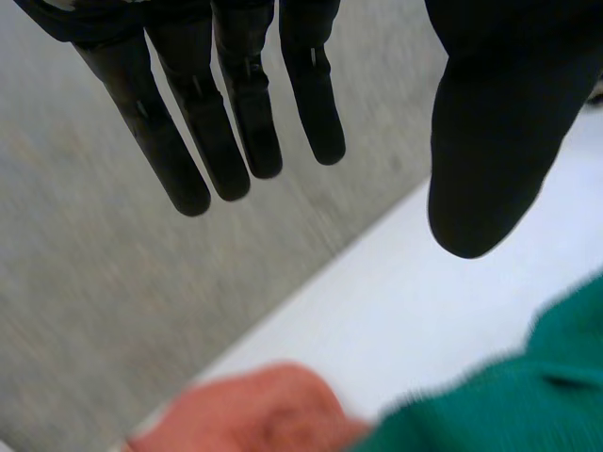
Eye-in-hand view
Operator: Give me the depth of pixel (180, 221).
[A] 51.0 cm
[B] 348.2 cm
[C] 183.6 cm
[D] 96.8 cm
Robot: [A] 51.0 cm
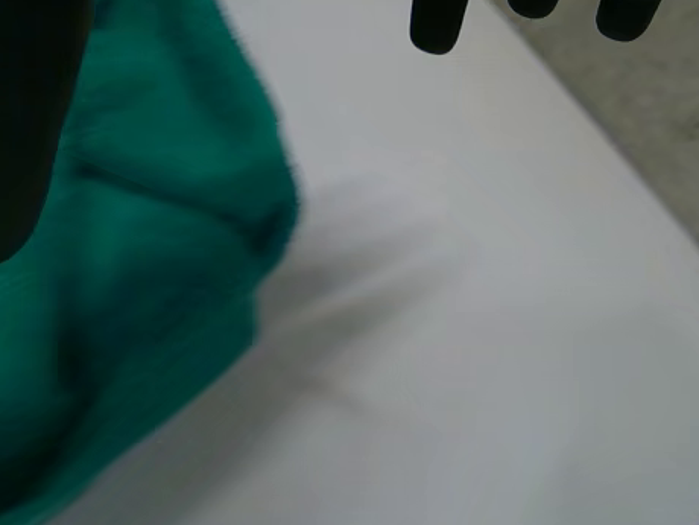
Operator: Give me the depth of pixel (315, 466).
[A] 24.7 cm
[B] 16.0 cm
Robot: [A] 24.7 cm
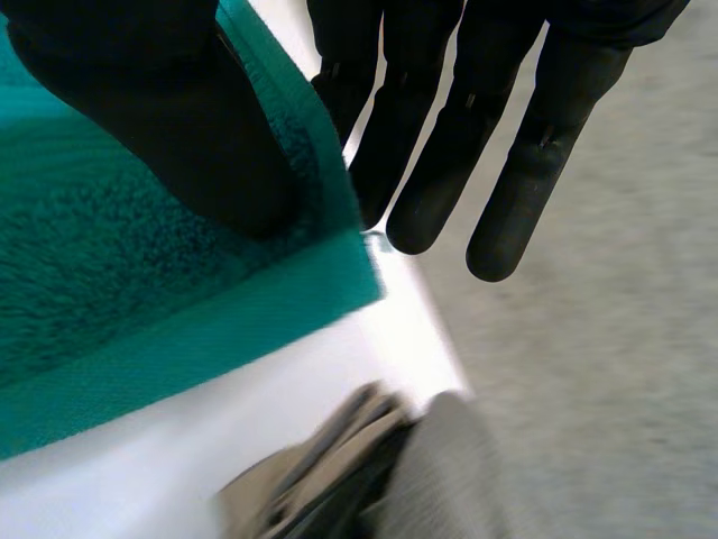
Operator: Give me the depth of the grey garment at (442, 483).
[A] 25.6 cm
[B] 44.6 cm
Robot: [A] 25.6 cm
